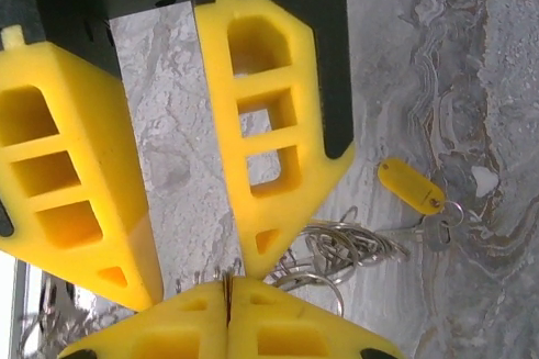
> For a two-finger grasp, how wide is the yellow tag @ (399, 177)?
Roughly 2.1cm.
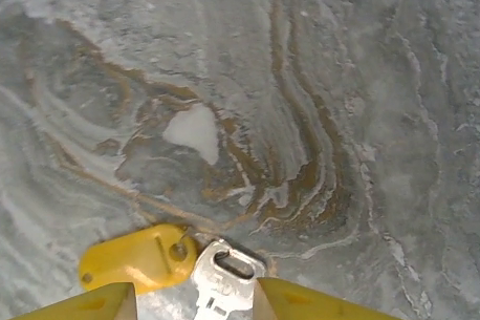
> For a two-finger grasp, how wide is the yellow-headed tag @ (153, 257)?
Roughly 2.1cm.
